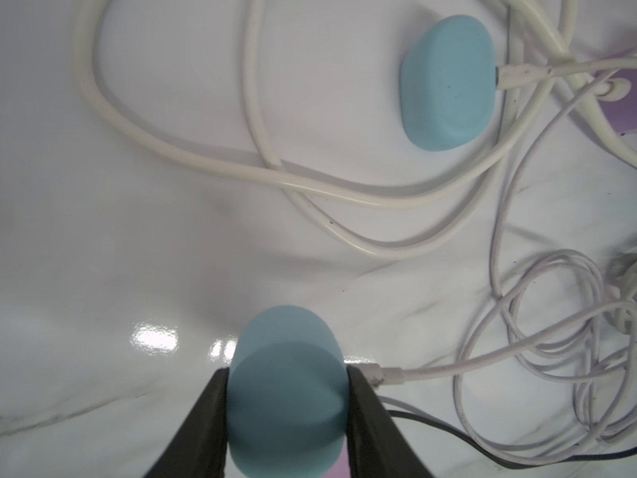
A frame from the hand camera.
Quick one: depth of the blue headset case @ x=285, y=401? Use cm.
7.3 cm
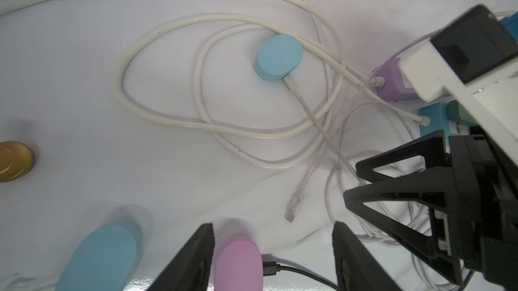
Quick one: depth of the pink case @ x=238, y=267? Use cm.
17.0 cm
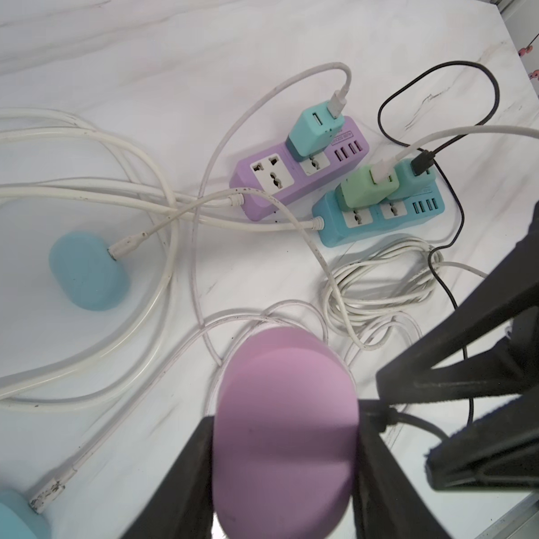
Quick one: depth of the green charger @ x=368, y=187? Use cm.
26.5 cm
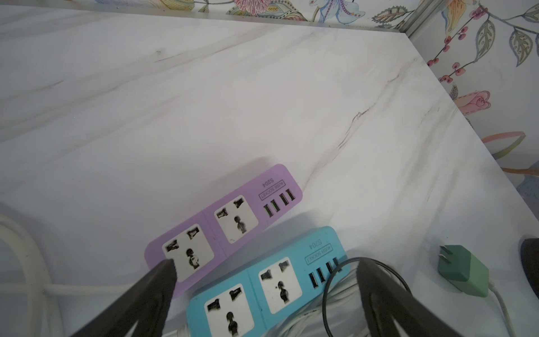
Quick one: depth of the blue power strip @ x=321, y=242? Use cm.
19.7 cm
